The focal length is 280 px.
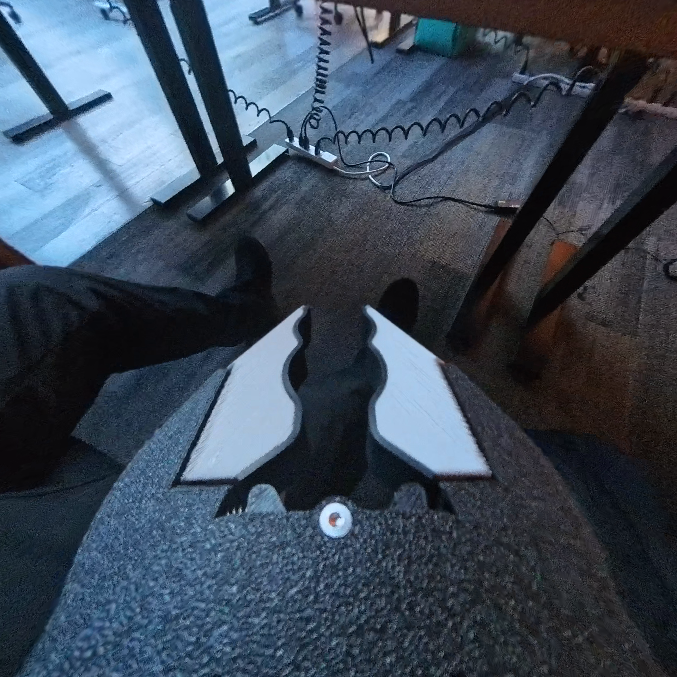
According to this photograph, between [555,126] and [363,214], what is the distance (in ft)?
3.84

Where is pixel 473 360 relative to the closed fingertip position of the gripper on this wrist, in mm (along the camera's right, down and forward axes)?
(386, 77, 662)

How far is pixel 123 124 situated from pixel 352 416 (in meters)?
2.00

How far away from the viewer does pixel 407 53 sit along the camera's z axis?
182.8 centimetres

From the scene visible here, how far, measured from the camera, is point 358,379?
0.31 m

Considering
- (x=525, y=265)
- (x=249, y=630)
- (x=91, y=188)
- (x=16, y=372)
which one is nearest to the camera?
(x=249, y=630)

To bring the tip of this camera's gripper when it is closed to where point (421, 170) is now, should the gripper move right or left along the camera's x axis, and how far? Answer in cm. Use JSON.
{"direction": "right", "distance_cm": 36.4}

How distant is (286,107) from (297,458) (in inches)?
76.43

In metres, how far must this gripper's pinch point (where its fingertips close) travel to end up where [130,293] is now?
0.36

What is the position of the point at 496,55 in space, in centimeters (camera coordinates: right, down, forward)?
(101.4, -181.2, 181.7)

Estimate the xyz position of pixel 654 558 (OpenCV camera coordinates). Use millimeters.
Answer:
(264, 183, 236)

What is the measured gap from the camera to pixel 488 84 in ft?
5.35

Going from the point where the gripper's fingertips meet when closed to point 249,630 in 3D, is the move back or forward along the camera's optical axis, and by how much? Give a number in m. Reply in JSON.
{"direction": "back", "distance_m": 0.113}

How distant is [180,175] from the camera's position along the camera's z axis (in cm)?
118.4

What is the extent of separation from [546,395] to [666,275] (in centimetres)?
68.6

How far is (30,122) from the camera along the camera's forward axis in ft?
4.64

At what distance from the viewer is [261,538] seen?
4.9cm

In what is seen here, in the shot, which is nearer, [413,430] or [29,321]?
[413,430]

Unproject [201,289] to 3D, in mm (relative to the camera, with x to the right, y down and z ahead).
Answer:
(-454, -163, 942)

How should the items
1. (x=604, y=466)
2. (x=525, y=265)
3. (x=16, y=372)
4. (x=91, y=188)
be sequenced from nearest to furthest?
(x=16, y=372) → (x=604, y=466) → (x=525, y=265) → (x=91, y=188)

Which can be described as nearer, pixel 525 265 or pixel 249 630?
pixel 249 630

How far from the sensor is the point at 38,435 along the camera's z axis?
0.27m

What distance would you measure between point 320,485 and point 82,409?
290 millimetres

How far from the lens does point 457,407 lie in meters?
0.08

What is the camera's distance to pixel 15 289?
0.28m

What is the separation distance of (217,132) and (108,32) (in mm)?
2232
